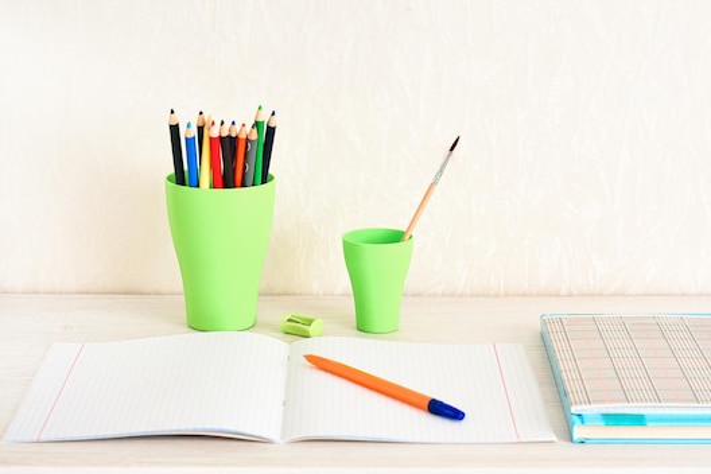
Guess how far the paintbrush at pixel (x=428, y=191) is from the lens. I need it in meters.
1.059 meters
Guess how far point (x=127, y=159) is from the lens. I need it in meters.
1.130 meters
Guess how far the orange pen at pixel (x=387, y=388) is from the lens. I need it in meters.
0.963 meters
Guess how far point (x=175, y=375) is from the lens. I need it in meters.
0.971 meters
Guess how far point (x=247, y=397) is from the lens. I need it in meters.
0.944 meters
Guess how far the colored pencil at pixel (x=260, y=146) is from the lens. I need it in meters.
1.044 meters
